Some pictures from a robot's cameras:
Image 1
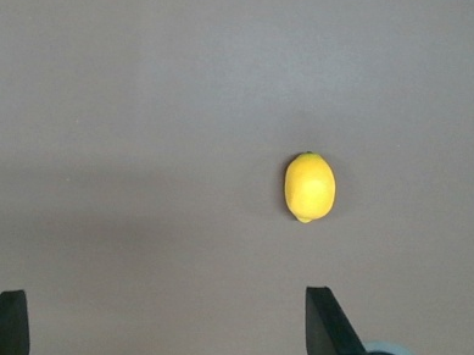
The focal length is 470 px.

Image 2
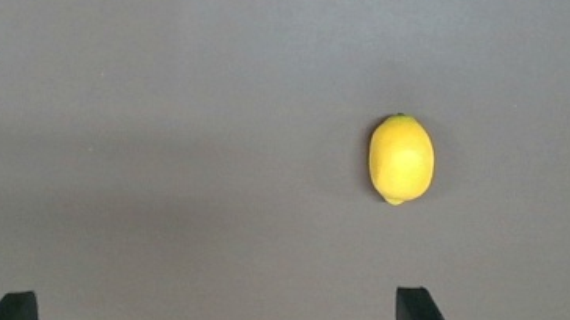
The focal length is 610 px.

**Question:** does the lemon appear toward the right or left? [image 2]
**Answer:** right

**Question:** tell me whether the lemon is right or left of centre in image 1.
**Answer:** right

